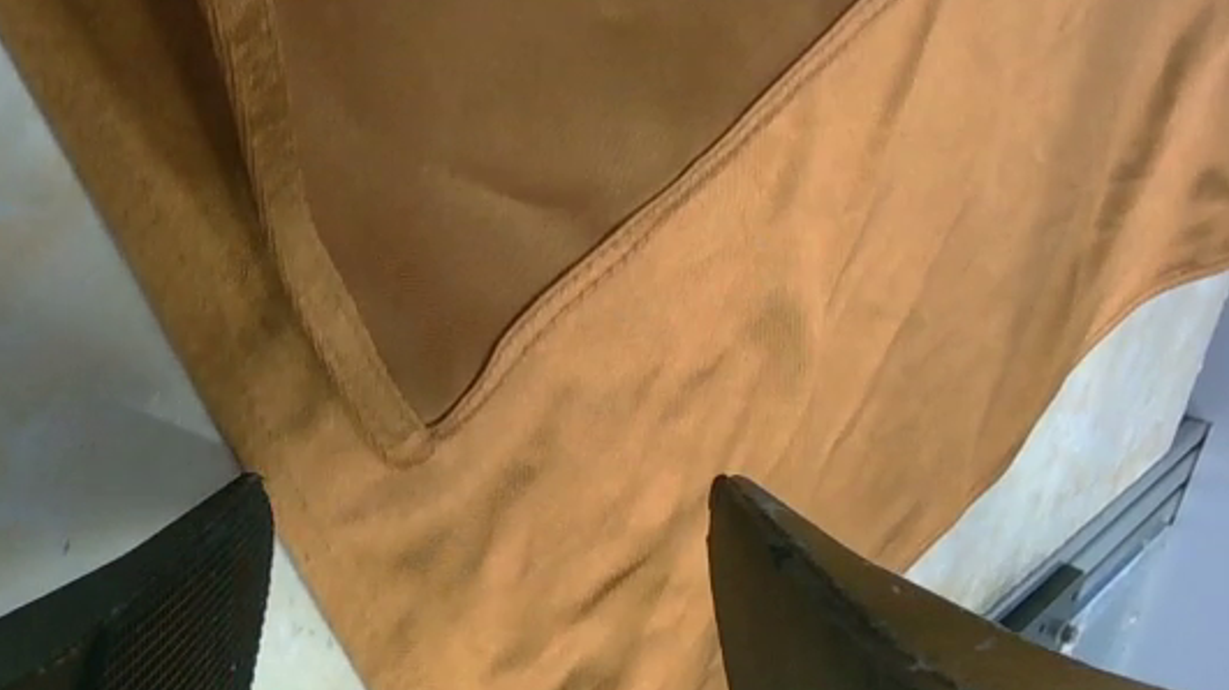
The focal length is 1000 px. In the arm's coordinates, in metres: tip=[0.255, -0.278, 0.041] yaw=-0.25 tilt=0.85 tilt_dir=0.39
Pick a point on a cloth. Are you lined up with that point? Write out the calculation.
Cloth: pixel (649, 151)
Spot straight below the gripper: (391, 446)
Offset right in the picture: about 0.060 m
Offset up in the picture: about 0.041 m
Picture right, in the arm's axes = (cos(yaw), sin(yaw)) = (cos(-0.25), sin(-0.25)) = (0.969, -0.247)
Picture up, in the arm's axes = (-sin(yaw), cos(yaw)) = (0.247, 0.969)
Move = offset right * picture right + offset up * picture up = 0.060 * (0.969, -0.247) + 0.041 * (0.247, 0.969) = (0.068, 0.025) m
Target = tip + move = (0.255, -0.278) + (0.068, 0.025) = (0.323, -0.253) m
Length of the move = sqrt(0.068^2 + 0.025^2) = 0.072 m
Lined up (within 0.02 m)? 0.072 >= 0.02, so no
